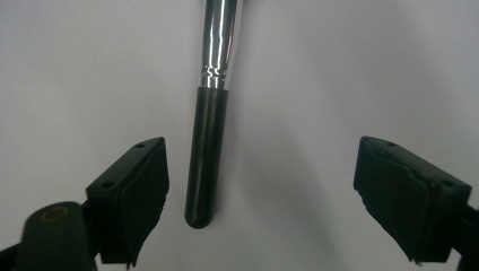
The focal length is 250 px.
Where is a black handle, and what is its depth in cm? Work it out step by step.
Position in the image: (211, 98)
Edges: (196, 228), (213, 88)
Span in pixels = sqrt((213 - 196)**2 + (228 - 88)**2) = 141 px
Actual span ~ 7.9 cm
Distance = focal length * actual span / span in pixels = 250 * 7.9 / 141 = 14.0 cm
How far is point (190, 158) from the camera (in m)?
0.139
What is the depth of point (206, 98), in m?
0.132
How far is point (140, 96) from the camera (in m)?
0.150
